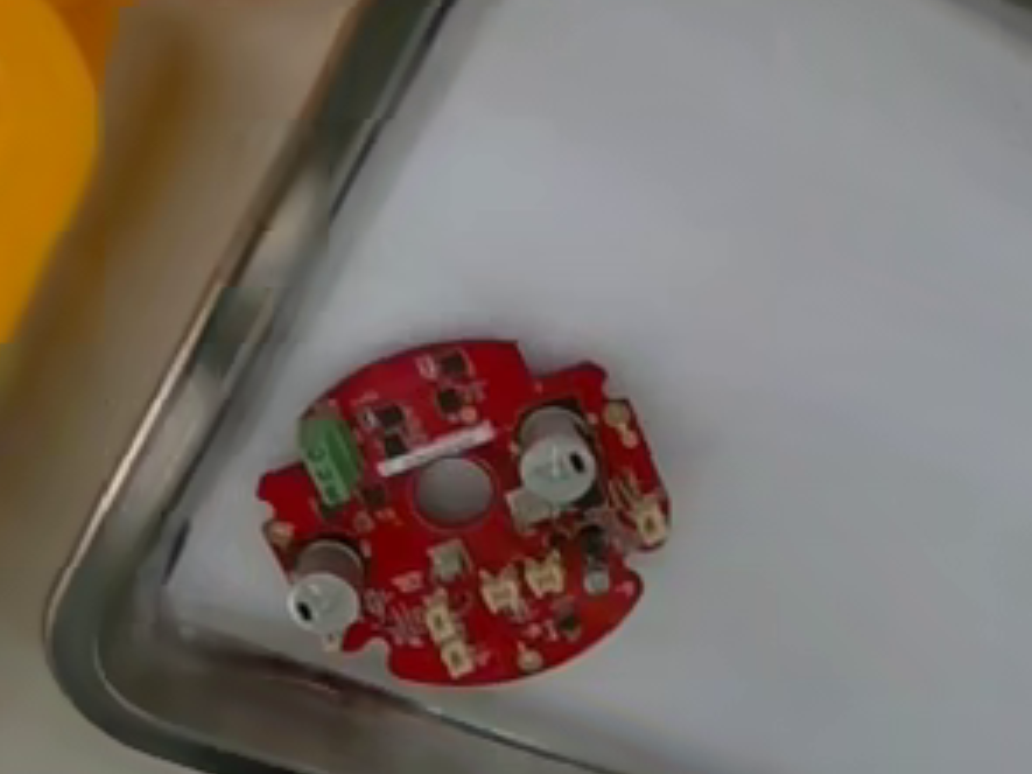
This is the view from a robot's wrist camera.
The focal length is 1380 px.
The width of the circuit board at (x=463, y=516) is 8.8 cm.
